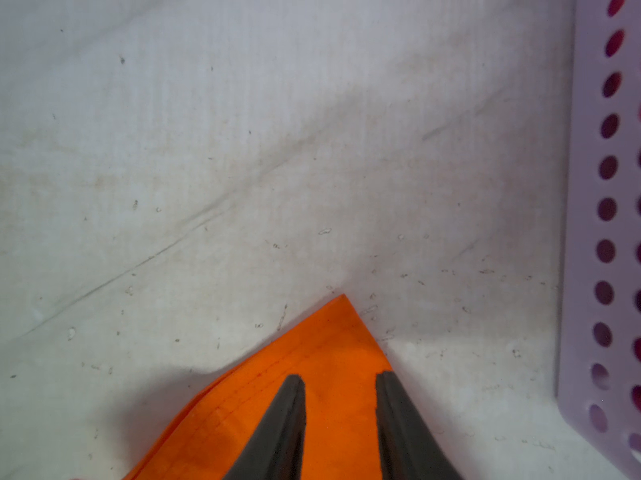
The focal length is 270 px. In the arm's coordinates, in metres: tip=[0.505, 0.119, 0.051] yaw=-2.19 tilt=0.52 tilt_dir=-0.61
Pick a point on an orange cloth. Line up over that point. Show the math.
Orange cloth: pixel (328, 351)
Spot straight below the gripper: (341, 359)
Offset right in the image ~ -0.006 m
Offset up in the image ~ 0.003 m
Image right, in the arm's axes = (cos(yaw), sin(yaw)) = (cos(-2.19), sin(-2.19)) = (-0.580, -0.814)
Image up, in the arm's axes = (-sin(yaw), cos(yaw)) = (0.814, -0.580)
Move = offset right * image right + offset up * image up = -0.006 * (-0.580, -0.814) + 0.003 * (0.814, -0.580) = (0.006, 0.003) m
New position = tip + move = (0.505, 0.119) + (0.006, 0.003) = (0.511, 0.122) m
Length of the move = sqrt(0.006**2 + 0.003**2) = 0.007 m
Lined up before the move (within 0.02 m)? 0.007 < 0.02, so yes
